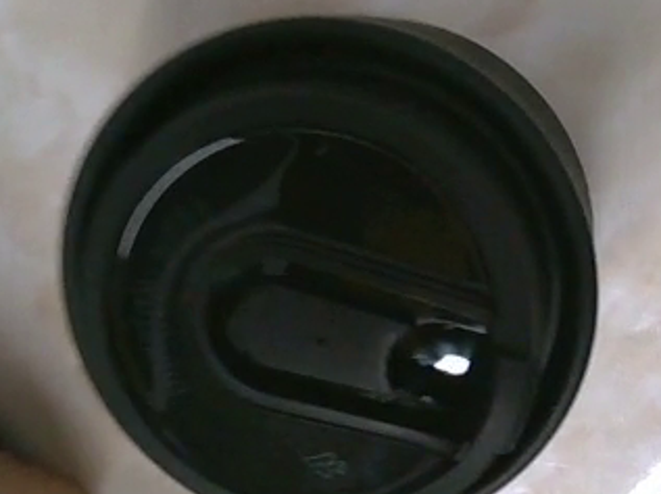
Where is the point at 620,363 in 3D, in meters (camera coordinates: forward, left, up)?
(0.167, -0.061, -0.025)

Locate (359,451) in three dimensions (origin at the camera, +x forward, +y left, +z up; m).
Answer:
(0.132, -0.005, -0.033)

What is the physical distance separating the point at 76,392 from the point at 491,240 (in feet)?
0.429

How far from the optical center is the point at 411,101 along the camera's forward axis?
123mm

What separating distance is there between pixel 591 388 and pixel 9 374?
145mm

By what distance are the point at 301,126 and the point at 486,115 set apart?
28 millimetres

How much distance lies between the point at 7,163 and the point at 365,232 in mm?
112

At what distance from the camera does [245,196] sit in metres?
0.127

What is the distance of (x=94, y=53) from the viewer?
0.189m

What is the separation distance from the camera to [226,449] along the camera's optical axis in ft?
0.452

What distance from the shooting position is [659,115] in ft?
0.503

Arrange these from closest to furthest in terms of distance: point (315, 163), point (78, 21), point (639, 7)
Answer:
point (315, 163)
point (639, 7)
point (78, 21)

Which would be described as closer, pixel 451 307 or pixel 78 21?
pixel 451 307

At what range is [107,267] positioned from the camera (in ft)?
0.438

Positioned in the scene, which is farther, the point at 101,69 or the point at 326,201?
the point at 101,69

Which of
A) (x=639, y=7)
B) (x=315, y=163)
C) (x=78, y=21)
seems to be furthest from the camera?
(x=78, y=21)

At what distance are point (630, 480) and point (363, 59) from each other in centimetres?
11.0

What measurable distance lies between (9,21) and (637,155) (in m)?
0.137

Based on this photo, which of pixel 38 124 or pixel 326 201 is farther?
pixel 38 124

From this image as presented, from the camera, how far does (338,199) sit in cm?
12.5

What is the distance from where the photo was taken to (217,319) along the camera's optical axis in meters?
0.133

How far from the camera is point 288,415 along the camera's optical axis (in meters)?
0.134

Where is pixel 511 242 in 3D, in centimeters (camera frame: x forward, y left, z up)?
(12.4, -2.8, 0.1)
